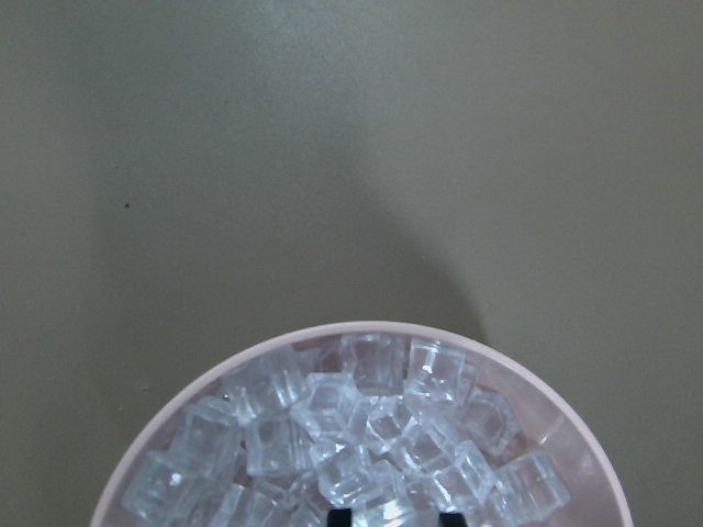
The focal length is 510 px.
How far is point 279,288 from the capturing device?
0.890ft

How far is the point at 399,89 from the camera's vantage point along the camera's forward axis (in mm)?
273

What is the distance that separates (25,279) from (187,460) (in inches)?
5.71

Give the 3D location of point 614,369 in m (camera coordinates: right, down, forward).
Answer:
(0.148, 0.061, 0.287)

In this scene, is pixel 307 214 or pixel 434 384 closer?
pixel 434 384

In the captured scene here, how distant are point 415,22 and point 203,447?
0.23m

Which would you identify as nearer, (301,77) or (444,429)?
(444,429)

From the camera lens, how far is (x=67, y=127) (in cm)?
26.1

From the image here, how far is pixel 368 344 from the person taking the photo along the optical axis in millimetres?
205

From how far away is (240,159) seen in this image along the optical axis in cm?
26.8

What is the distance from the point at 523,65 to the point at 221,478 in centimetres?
25.4

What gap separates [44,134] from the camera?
0.26 m

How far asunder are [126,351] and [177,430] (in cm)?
10.0

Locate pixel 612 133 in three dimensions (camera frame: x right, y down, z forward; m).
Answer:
(0.144, -0.071, 0.282)

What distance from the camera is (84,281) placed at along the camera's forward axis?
264mm

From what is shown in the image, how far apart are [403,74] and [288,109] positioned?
0.07 metres

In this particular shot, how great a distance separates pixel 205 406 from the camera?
0.603 ft

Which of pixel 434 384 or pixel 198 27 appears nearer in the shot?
pixel 434 384

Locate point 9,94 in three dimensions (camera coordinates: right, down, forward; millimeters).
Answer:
(-176, -85, 258)

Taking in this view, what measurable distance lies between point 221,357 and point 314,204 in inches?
3.76

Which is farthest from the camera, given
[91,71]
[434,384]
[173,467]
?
[91,71]

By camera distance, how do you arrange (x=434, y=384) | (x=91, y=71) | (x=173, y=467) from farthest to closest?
(x=91, y=71) → (x=434, y=384) → (x=173, y=467)

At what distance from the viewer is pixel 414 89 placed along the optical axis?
0.896 ft
